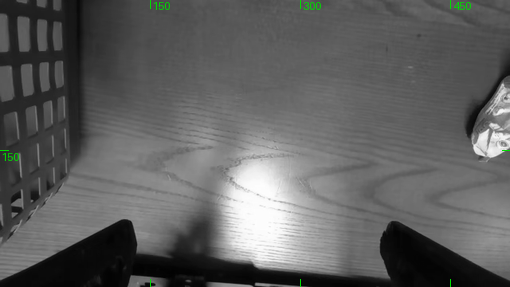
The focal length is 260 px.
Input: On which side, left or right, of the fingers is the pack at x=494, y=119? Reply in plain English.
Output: That's right.
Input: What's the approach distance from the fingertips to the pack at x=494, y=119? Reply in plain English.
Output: 22.1 cm or so.
